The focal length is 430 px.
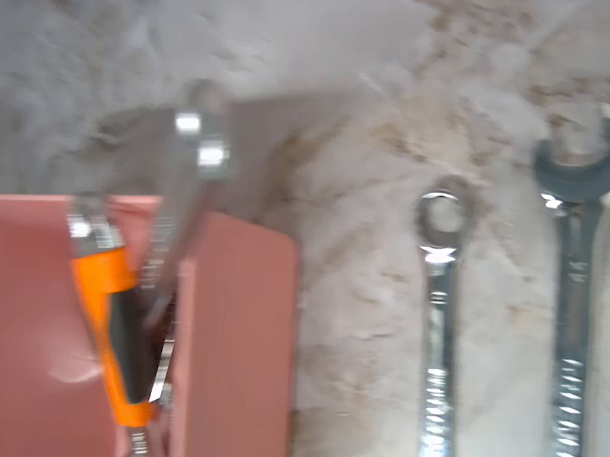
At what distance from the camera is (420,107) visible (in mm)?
215

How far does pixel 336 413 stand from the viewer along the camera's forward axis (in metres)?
0.229

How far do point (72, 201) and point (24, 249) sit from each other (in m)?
0.088

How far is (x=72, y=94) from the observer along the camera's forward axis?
0.375m

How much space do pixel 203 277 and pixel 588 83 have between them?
18.2 cm

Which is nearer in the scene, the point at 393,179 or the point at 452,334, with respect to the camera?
the point at 452,334

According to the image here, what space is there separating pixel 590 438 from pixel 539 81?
0.498 feet

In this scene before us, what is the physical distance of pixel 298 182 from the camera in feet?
0.833

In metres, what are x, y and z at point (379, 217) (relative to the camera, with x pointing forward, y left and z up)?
(0.223, -0.041, 0.005)

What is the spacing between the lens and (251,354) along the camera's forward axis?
0.212m

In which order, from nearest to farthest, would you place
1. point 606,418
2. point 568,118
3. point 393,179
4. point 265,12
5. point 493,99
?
point 606,418, point 568,118, point 493,99, point 393,179, point 265,12

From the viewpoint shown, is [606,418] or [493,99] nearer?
[606,418]

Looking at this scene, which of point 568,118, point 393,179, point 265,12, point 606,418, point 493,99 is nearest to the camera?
point 606,418

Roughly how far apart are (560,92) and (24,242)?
11.41 inches

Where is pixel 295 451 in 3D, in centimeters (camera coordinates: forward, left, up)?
(24.1, 0.4, -11.9)

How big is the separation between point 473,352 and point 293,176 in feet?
0.448

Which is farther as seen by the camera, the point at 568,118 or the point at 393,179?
the point at 393,179

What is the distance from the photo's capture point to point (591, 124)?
168 millimetres

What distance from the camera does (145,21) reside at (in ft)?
1.095

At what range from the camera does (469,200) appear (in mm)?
196

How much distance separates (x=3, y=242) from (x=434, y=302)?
231 millimetres

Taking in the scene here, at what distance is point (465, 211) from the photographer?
0.196m

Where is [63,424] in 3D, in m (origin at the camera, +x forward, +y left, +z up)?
(0.291, 0.142, -0.113)
